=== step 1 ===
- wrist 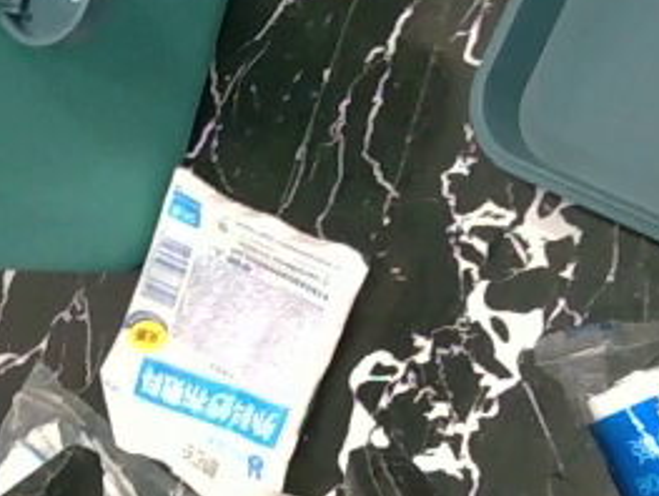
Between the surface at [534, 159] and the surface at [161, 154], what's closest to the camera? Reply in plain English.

Comparing the surface at [534, 159] and the surface at [161, 154], the smaller distance from the camera belongs to the surface at [534, 159].

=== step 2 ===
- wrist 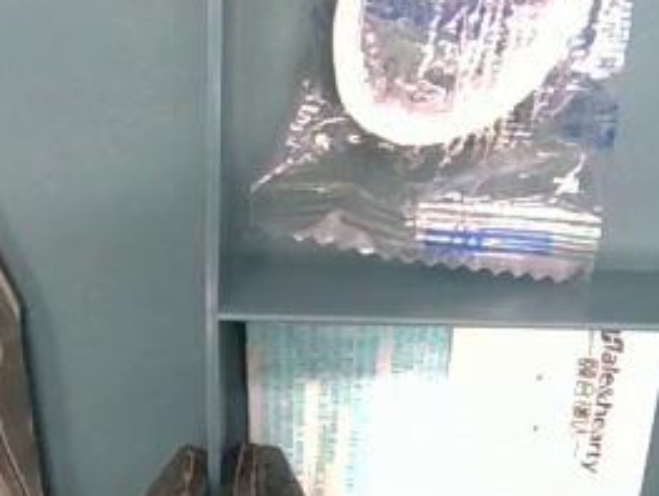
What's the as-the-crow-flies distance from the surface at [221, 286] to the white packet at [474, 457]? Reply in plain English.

The real-world distance between the surface at [221, 286] and the white packet at [474, 457] is approximately 4.7 centimeters.

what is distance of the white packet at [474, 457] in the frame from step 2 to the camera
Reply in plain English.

The camera sees the white packet at [474, 457] in the frame from step 2 at a depth of 14.1 centimeters.

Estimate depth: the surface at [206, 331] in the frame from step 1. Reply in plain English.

From the lens, the surface at [206, 331] in the frame from step 1 is about 36.4 centimeters away.

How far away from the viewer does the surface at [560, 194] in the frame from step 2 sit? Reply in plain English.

The distance between the lens and the surface at [560, 194] in the frame from step 2 is 12.7 centimeters.

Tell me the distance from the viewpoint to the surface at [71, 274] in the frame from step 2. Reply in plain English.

The depth of the surface at [71, 274] in the frame from step 2 is 13.5 centimeters.

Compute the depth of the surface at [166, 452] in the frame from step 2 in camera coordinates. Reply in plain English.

The z-distance from the camera to the surface at [166, 452] in the frame from step 2 is 14.4 centimeters.

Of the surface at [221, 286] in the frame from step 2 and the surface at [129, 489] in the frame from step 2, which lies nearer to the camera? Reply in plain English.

From the camera's viewpoint, the closer of the surface at [221, 286] in the frame from step 2 and the surface at [129, 489] in the frame from step 2 is the surface at [221, 286] in the frame from step 2.

